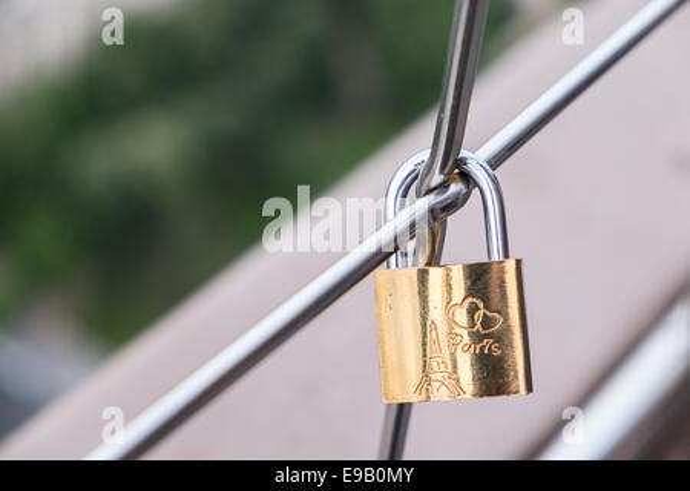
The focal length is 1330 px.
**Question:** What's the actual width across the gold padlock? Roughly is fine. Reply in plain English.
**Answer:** Side to side, the width of the gold padlock is about 4 cm.

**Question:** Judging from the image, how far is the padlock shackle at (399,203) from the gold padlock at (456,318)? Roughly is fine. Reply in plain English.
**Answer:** Straight-line distance, the padlock shackle at (399,203) to the gold padlock at (456,318): 4 cm.

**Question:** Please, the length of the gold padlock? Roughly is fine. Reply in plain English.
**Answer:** The true length of the gold padlock, not its pixel size, is 6 cm.

